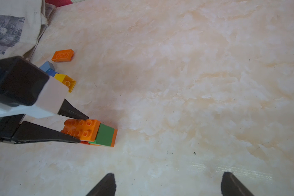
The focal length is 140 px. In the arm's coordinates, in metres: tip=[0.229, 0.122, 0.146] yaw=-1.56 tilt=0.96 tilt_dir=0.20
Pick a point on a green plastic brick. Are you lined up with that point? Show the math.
Green plastic brick: at (104, 135)
Where the gripper would land if lowered straight down: (191, 180)
Offset right in the image ~ -0.142 m
Offset up in the image ~ 0.064 m
Image right, in the arm's axes = (cos(yaw), sin(yaw)) = (cos(-1.56), sin(-1.56)) = (0.011, -1.000)
Image up, in the arm's axes = (-sin(yaw), cos(yaw)) = (1.000, 0.011)
Move = offset right * image right + offset up * image up = -0.142 * (0.011, -1.000) + 0.064 * (1.000, 0.011) = (0.062, 0.143) m
Goal = tip + move = (0.229, 0.122) + (0.062, 0.143) = (0.291, 0.265) m
Length of the move = sqrt(0.062**2 + 0.143**2) = 0.156 m
Lined up (within 0.02 m)? 0.156 >= 0.02, so no
